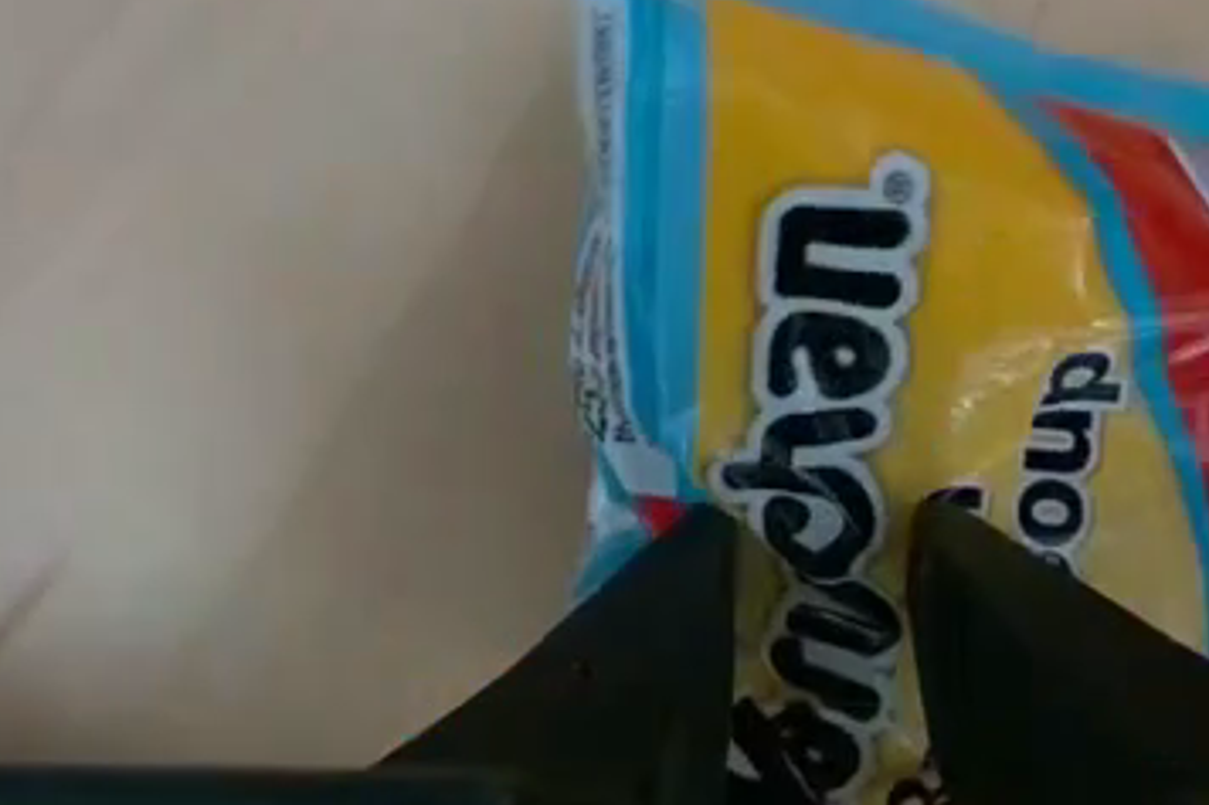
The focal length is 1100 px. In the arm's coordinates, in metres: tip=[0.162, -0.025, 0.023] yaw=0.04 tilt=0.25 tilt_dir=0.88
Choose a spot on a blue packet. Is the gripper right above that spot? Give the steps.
Blue packet: pixel (1047, 375)
Spot straight below the gripper: (817, 543)
Gap right in the picture ≈ 0.020 m
Gap up in the picture ≈ 0.018 m
Picture right, in the arm's axes = (cos(yaw), sin(yaw)) = (cos(0.04), sin(0.04)) = (0.999, 0.040)
Picture up, in the arm's axes = (-sin(yaw), cos(yaw)) = (-0.040, 0.999)
Move = gap right * picture right + gap up * picture up = 0.020 * (0.999, 0.040) + 0.018 * (-0.040, 0.999) = (0.019, 0.019) m
New position = tip + move = (0.162, -0.025) + (0.019, 0.019) = (0.181, -0.006) m
Distance to move = sqrt(0.019^2 + 0.019^2) = 0.027 m
Lined up (within 0.02 m)? 0.027 >= 0.02, so no
